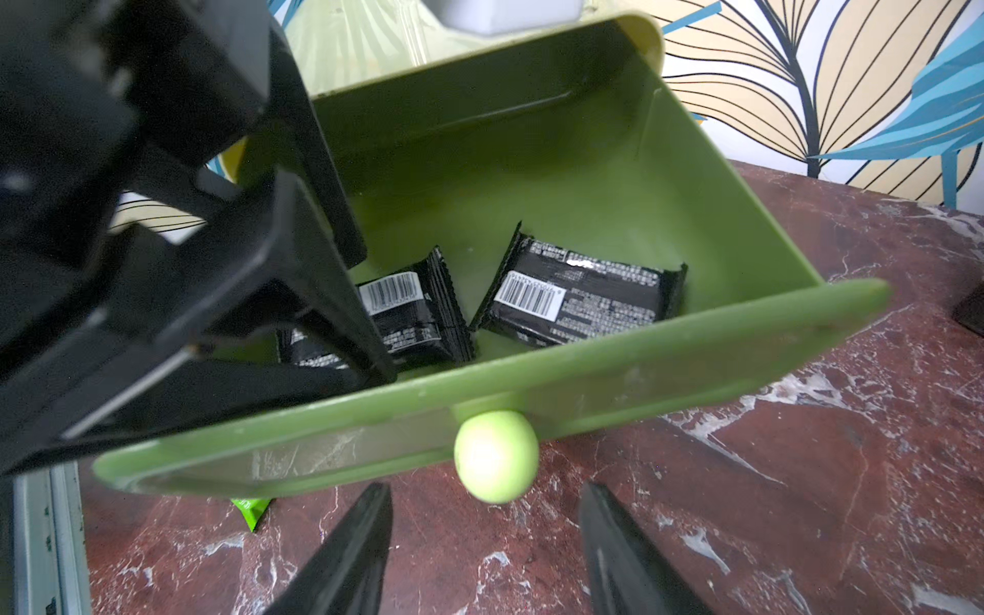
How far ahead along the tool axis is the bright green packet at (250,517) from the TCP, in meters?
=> 0.097 meters.
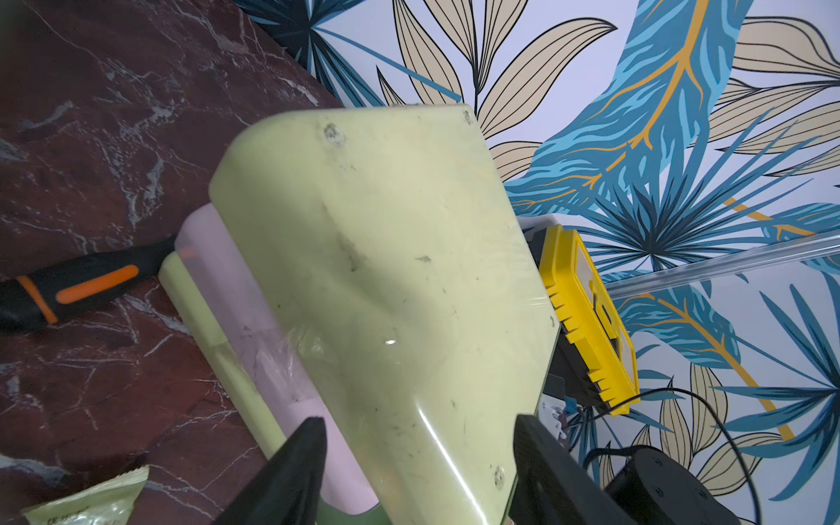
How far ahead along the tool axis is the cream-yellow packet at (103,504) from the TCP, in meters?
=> 0.040 meters.
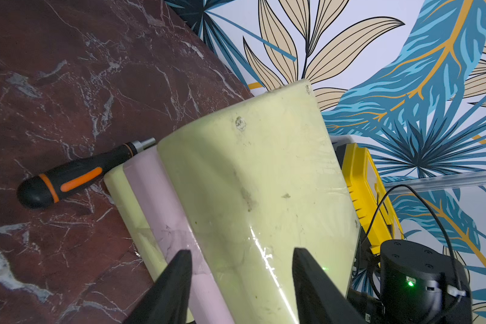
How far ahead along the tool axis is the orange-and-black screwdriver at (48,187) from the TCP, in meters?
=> 0.102 meters.
